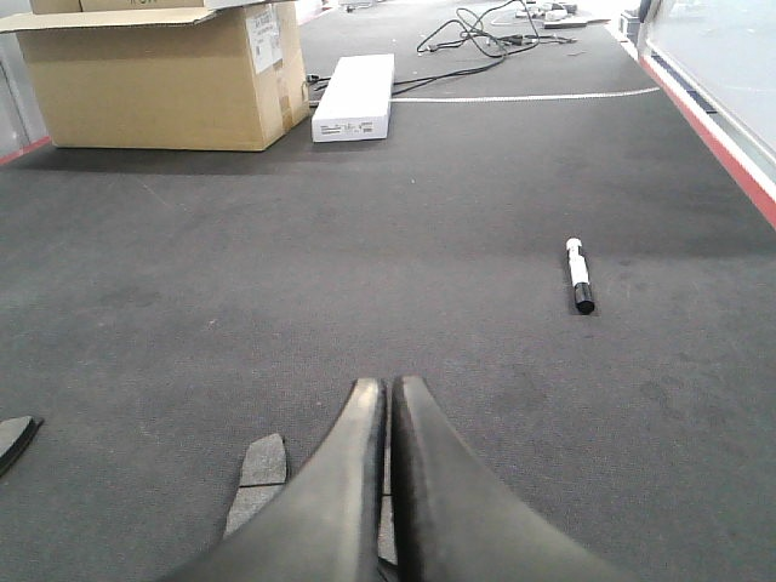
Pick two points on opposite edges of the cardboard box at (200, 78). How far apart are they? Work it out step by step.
True size ~ 50.9 cm
Opposite edges: (34, 86), (303, 74)
Size in the image = sqrt((303 - 34)**2 + (86 - 74)**2) = 269 px
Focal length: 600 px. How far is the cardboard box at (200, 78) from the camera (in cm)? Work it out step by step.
Distance = focal length * true size / size in the image = 600 * 50.9 / 269 = 113.5 cm
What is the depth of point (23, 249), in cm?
82.1
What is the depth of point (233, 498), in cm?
43.0
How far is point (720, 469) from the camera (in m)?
0.419
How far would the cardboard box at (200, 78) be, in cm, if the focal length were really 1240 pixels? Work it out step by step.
Distance = focal length * true size / size in the image = 1240 * 50.9 / 269 = 234.6 cm
